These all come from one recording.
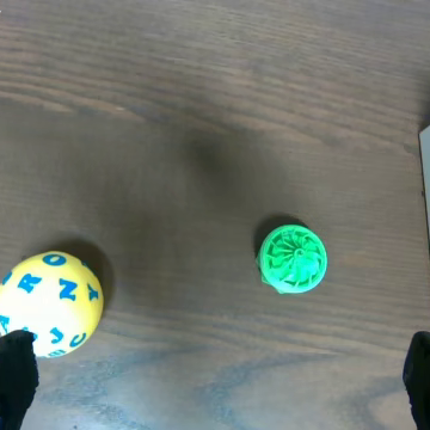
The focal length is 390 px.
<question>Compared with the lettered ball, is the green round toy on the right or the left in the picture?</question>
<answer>right</answer>
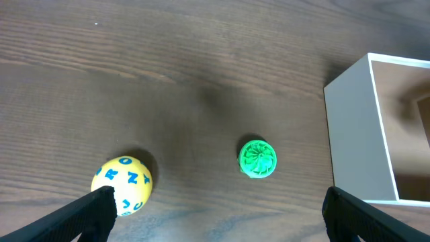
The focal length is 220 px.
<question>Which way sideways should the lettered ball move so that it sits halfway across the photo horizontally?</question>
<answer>right</answer>
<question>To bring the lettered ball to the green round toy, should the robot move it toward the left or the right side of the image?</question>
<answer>right</answer>
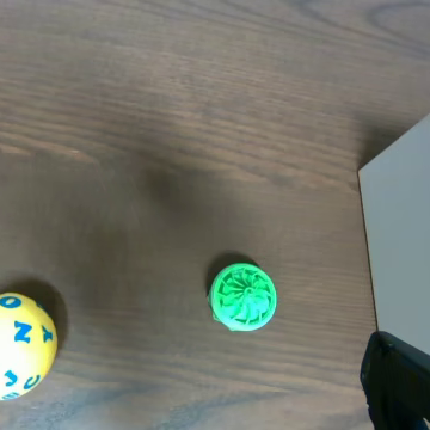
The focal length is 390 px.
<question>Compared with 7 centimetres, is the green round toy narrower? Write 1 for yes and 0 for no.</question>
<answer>1</answer>
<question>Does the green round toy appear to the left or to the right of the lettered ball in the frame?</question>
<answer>right</answer>
